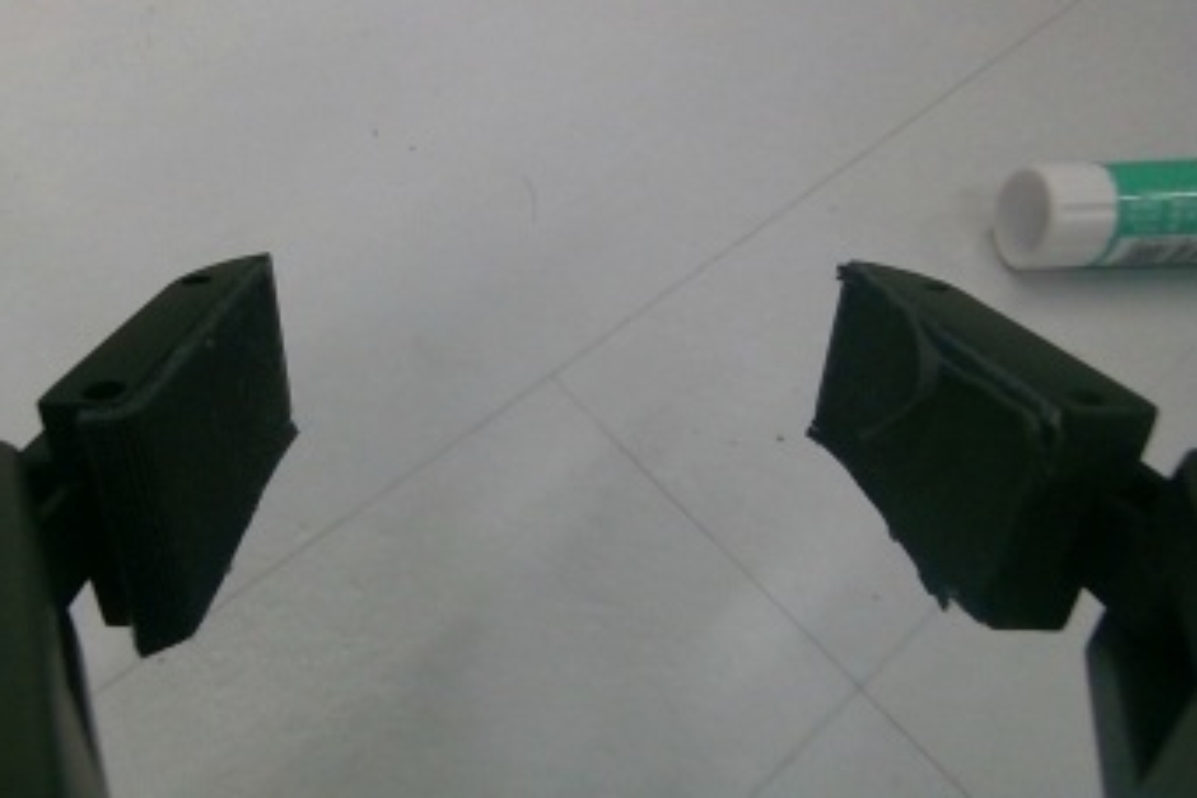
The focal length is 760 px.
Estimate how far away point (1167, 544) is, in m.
0.07
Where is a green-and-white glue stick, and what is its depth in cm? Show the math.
Pixel: (1125, 211)
Opposite edges: (1119, 167), (1121, 265)
Size in the image = √((1121 - 1119)² + (265 - 167)²) = 98 px
True size ≈ 2.4 cm
Depth = focal length × true size / size in the image = 760 × 2.4 / 98 = 18.6 cm
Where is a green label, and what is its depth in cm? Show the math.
Pixel: (1181, 197)
Opposite edges: (1170, 162), (1170, 260)
Size in the image = 260 - 162 = 98 px
True size ≈ 2.3 cm
Depth = focal length × true size / size in the image = 760 × 2.3 / 98 = 17.8 cm
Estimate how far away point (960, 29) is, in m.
0.24
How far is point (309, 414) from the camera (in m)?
0.18
